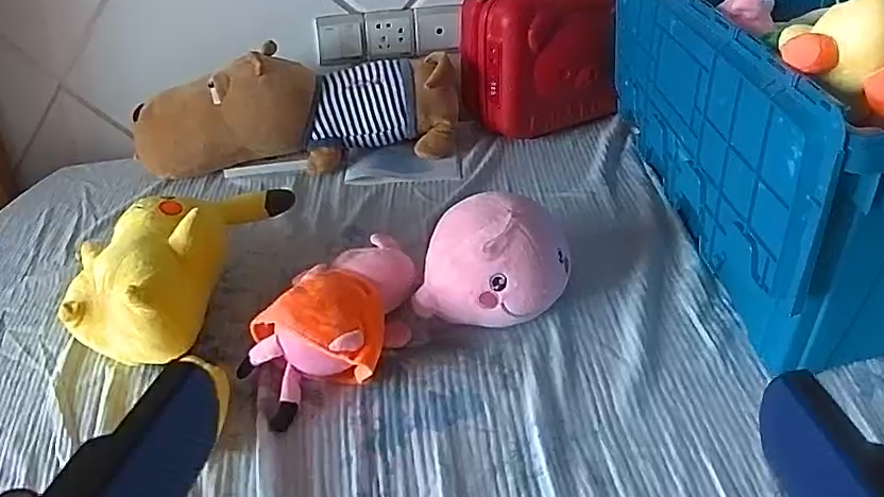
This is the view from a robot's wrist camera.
Toward the red case at x=538, y=60: does the yellow plush at x=155, y=283 go closer to the camera or farther from the camera?
[A] closer
[B] farther
B
Seen in the photo, is the round pink plush at x=495, y=261 positioned left or right of the blue crate at x=803, y=187?
[A] left
[B] right
A
Is the round pink plush at x=495, y=261 too wide for the fingers, given they open to 300 millimetres?
[A] No
[B] Yes
A
Would a robot that picked up the blue crate at x=803, y=187 and carried it to the striped shirt at x=363, y=105 need to move it farther from the camera or closer to the camera?
[A] farther
[B] closer
A
which direction in depth does the striped shirt at x=363, y=105 travel to get to the round pink plush at x=495, y=261: farther from the camera or closer to it?
[A] closer
[B] farther
A
